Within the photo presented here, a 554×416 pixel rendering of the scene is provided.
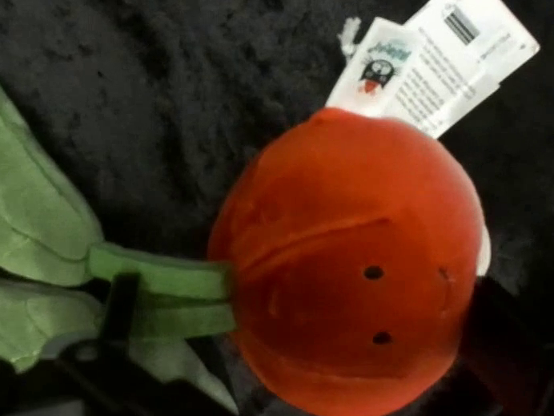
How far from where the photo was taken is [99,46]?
17.7cm

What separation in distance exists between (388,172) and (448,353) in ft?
0.155

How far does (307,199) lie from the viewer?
0.146 metres

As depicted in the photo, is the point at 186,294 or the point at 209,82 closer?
the point at 186,294

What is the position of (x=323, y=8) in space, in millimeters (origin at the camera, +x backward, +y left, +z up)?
(-177, -13, 59)

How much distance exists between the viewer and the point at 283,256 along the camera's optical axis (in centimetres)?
14.6

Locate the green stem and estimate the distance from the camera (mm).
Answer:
(172, 278), 153 mm

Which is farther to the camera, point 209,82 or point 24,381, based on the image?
point 209,82

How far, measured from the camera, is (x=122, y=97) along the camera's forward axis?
18.3 cm

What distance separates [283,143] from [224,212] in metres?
0.026

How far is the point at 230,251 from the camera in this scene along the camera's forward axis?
6.22 inches

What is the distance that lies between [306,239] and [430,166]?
0.034 metres

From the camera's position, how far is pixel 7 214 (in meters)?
0.177

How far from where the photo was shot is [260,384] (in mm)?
220

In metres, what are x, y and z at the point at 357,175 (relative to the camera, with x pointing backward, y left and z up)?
(-0.145, -0.019, 0.008)

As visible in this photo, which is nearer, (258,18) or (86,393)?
(86,393)

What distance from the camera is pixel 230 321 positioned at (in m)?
0.157

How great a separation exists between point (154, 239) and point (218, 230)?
4.3 centimetres
